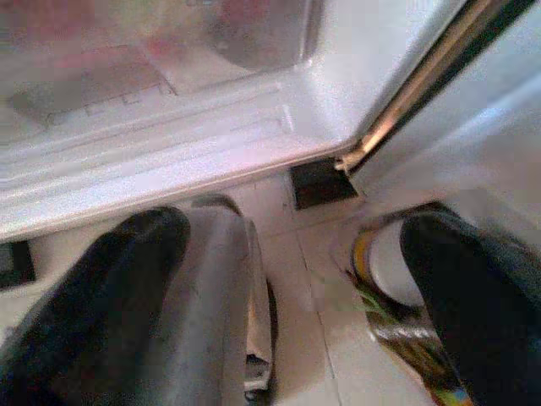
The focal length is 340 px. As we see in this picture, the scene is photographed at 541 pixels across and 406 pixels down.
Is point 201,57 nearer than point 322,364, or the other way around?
point 201,57

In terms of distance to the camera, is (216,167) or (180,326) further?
(216,167)

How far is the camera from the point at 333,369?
0.55 m

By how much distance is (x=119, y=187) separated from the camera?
0.43 m

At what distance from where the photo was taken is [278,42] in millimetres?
376

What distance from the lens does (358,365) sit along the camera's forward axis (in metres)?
0.53

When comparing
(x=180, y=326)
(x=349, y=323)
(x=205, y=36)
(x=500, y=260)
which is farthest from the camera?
(x=349, y=323)

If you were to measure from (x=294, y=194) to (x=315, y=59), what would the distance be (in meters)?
0.20

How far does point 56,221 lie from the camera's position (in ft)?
1.48

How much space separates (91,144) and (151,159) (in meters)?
0.08

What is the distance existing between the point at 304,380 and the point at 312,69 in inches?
18.54

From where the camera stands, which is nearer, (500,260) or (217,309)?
(500,260)

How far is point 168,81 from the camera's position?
1.349ft

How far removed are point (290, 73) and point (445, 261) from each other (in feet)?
1.23

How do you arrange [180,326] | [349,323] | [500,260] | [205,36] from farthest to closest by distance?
[349,323]
[205,36]
[180,326]
[500,260]

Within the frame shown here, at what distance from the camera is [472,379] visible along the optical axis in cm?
7.3

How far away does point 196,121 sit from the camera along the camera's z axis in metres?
0.43

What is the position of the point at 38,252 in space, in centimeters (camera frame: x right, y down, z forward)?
(-36.0, 8.8, 53.8)

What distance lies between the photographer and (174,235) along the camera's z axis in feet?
0.29

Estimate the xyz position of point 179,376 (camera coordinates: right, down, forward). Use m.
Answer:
(-0.020, 0.041, 0.077)

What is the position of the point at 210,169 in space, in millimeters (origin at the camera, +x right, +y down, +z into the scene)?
(-70, -34, 427)

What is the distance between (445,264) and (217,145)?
1.208 feet
